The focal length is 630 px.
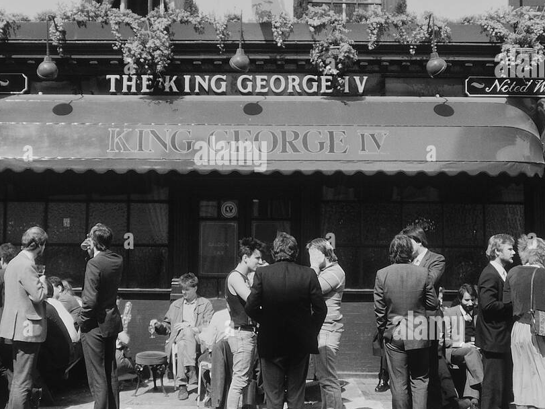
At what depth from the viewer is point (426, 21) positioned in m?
9.46

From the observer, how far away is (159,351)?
9.49 meters

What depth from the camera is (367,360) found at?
381 inches

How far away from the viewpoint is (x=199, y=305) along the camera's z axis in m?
8.65

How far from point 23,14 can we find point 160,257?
4304mm

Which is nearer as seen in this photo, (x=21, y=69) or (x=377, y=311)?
(x=377, y=311)

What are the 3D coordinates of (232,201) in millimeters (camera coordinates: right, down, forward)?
(-645, -49, 9975)

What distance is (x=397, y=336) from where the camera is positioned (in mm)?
6677

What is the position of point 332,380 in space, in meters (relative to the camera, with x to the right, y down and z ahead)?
(0.63, 1.87, 6.83)

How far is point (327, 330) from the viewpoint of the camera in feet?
22.9

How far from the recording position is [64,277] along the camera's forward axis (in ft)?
32.0

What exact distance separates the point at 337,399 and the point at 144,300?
12.8 feet

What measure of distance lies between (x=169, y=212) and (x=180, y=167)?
4.53 feet

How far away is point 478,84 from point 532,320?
4261mm

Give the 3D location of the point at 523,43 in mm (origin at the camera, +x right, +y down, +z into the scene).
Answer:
(3663, -2358, 9426)

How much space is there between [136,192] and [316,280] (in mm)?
4793

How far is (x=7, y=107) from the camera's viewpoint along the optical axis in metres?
9.02

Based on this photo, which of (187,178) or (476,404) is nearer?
(476,404)

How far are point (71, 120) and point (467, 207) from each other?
6144 mm

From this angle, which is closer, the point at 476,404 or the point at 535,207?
the point at 476,404

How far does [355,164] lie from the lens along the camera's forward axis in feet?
28.8
